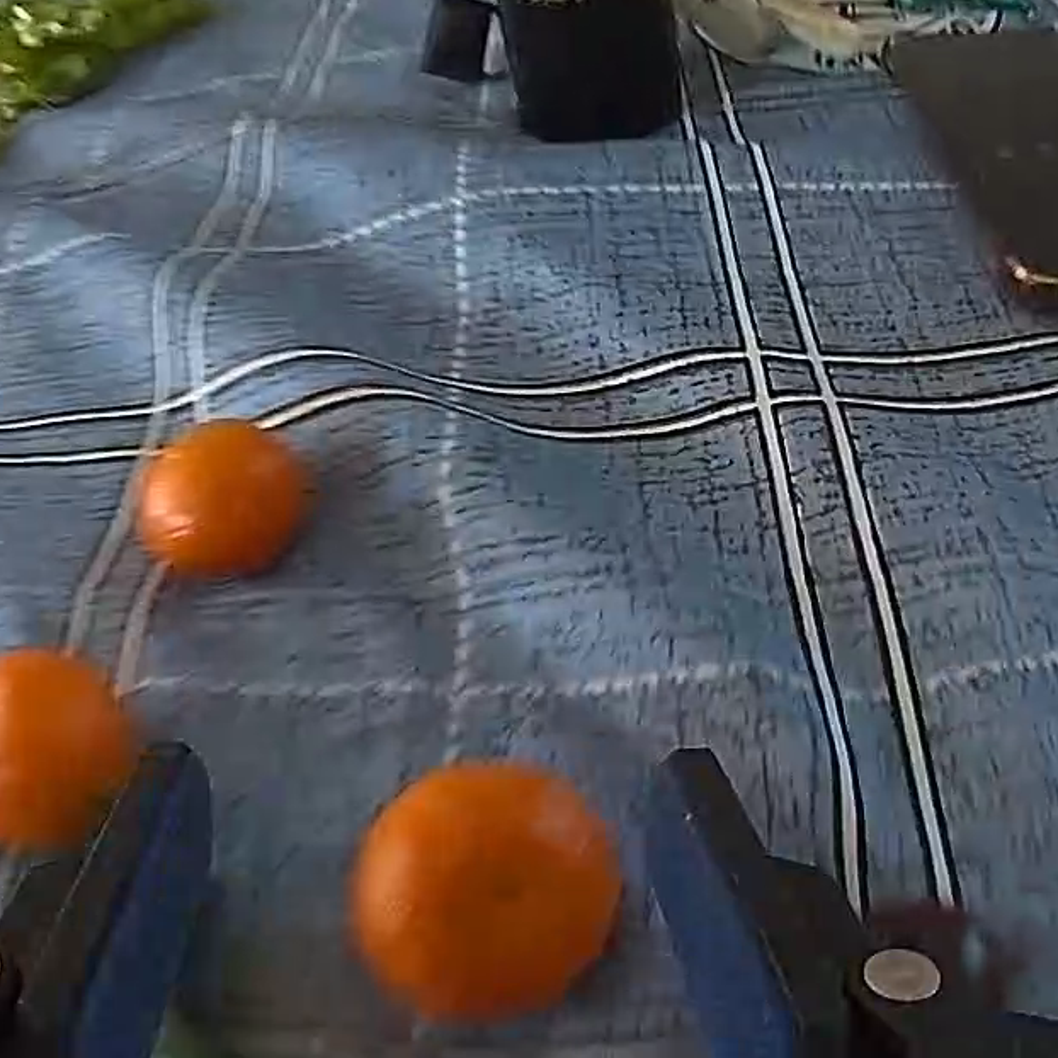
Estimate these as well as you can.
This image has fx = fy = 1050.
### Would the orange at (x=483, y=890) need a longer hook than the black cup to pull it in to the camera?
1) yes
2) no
2) no

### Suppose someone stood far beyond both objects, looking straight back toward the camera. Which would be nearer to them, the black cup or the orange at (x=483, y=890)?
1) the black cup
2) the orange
1) the black cup

